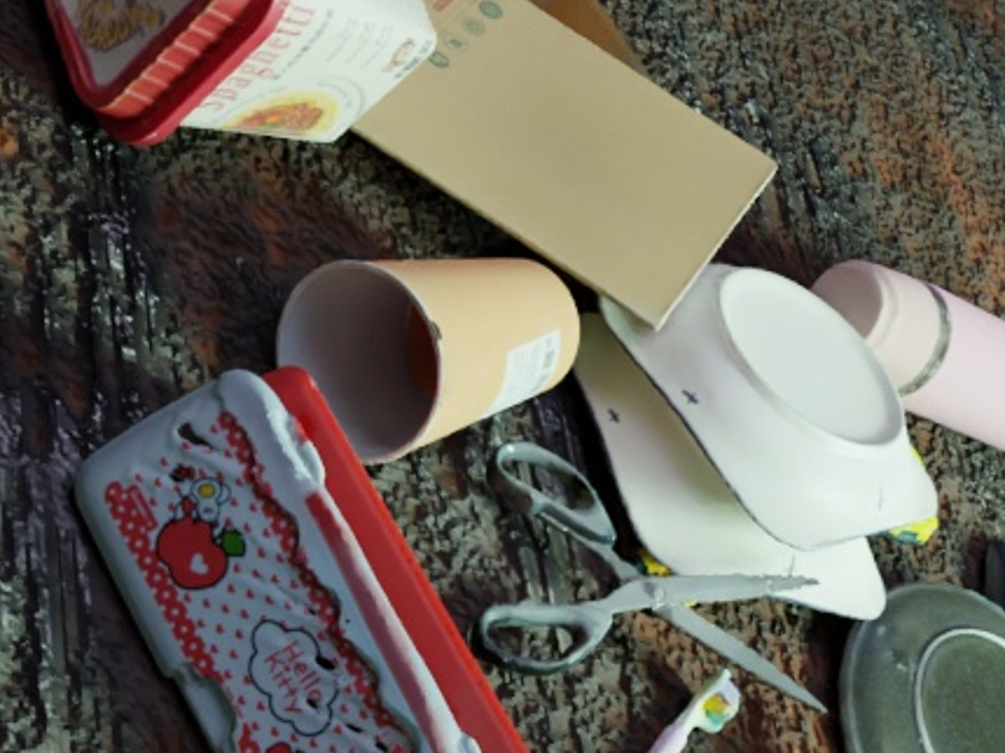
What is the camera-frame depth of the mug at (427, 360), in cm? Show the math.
Opposite edges: (276, 356), (574, 356)
Physical size parallel to the image plane ≈ 12.1 cm
Size in pixels = 574 - 276 = 298 px
Focal length ≈ 2140 px
Distance from the camera = focal length · physical size / size in pixels = 2140 · 12.1 / 298 = 86.9 cm
